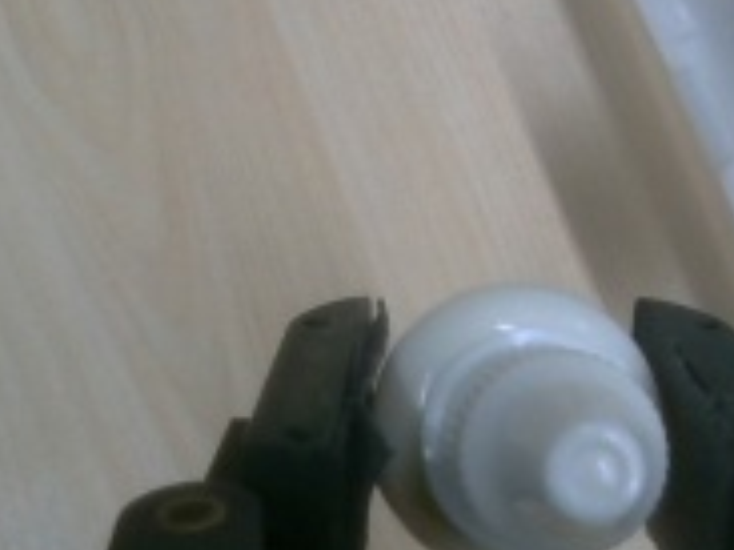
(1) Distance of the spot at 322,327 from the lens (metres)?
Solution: 0.101 meters
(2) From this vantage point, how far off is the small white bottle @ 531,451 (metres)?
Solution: 0.073 meters
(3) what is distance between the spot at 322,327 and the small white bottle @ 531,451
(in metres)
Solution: 0.035 meters
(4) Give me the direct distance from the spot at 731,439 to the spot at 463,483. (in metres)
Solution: 0.024 meters
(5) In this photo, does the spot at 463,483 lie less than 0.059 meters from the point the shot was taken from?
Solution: Nope
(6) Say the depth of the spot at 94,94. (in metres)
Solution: 0.218 meters
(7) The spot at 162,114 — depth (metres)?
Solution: 0.217 meters
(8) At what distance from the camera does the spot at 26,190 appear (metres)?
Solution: 0.216 meters
